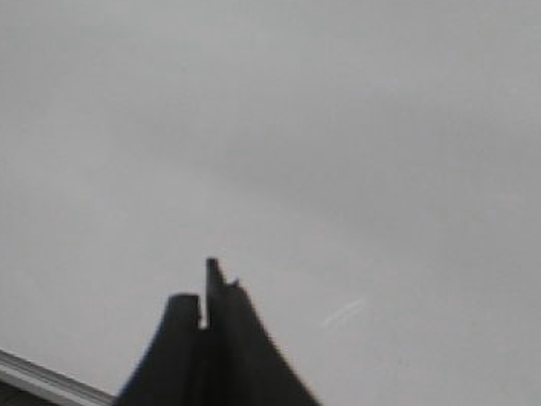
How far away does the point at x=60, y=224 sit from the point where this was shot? Around 15.3 inches.
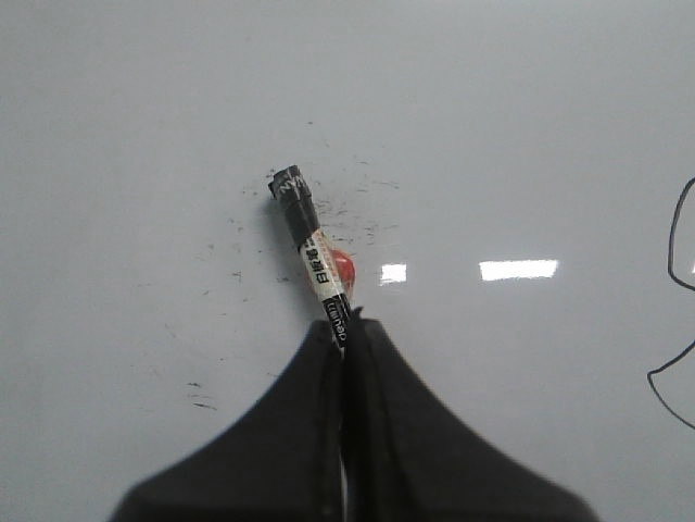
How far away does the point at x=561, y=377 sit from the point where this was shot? Around 12.7 inches.
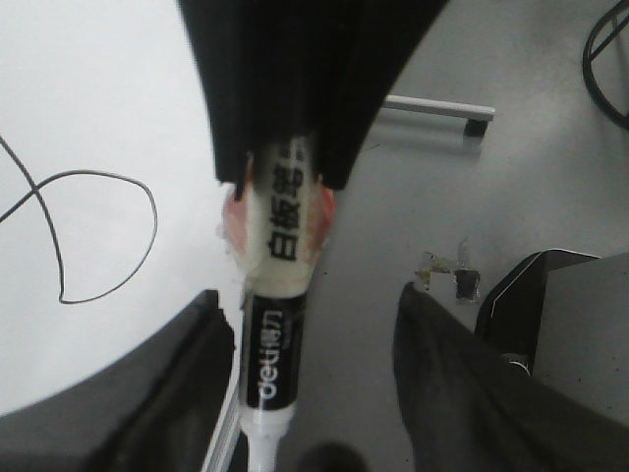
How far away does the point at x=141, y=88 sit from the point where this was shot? Around 13.3 inches.
